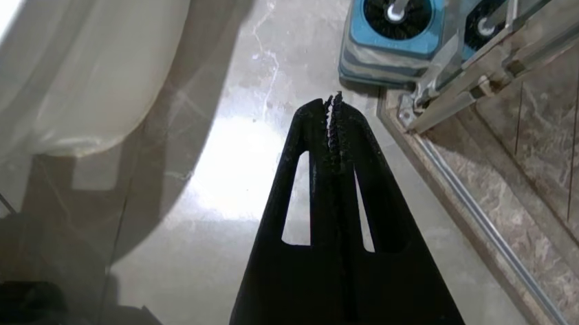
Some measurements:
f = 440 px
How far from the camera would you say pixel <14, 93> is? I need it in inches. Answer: Roughly 11.5 in.
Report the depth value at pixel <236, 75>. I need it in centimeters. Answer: 62.6 cm or so.
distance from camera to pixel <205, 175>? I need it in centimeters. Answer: Around 61.3 cm.
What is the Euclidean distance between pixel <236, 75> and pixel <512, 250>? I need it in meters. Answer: About 0.429 m, straight-line.
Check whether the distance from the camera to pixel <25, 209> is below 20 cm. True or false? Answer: false
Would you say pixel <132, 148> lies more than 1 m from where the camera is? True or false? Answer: false
